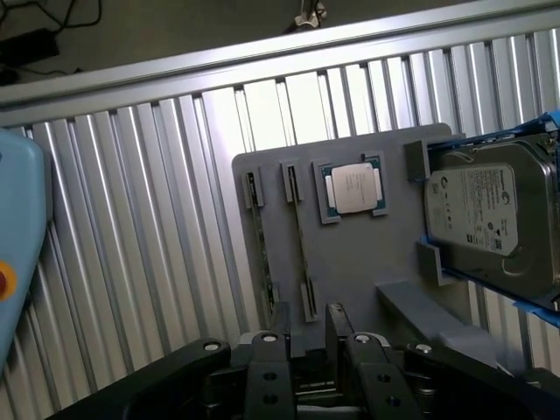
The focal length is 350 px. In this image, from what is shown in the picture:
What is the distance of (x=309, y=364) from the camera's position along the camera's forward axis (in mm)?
285

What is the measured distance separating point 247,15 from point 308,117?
1.07 metres

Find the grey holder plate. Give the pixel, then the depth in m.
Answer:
[350,263], 0.329 m

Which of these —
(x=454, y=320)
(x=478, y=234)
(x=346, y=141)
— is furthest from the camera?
(x=346, y=141)

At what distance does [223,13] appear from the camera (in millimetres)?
1200

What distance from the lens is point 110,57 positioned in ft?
4.01

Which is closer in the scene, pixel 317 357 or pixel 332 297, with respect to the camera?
pixel 317 357

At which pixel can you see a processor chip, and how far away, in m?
(352,187), 0.310 m

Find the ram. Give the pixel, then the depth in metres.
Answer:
[261,246], 0.328 metres

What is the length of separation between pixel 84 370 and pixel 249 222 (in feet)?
0.74

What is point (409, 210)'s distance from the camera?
32.7 centimetres

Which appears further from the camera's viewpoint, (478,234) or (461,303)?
(461,303)

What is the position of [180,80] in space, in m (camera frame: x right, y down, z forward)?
(-0.094, -0.127, 0.326)

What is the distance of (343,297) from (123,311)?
8.54 inches

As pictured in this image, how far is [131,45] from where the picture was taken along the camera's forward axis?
1218mm

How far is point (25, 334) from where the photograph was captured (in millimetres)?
340

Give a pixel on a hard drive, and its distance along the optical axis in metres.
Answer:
(486,220), 0.234 metres

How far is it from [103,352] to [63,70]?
1.26m

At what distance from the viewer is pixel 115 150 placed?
331 millimetres

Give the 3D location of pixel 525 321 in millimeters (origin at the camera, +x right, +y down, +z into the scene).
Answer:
(251, 110, 348)

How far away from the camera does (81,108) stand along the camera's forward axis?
329 millimetres
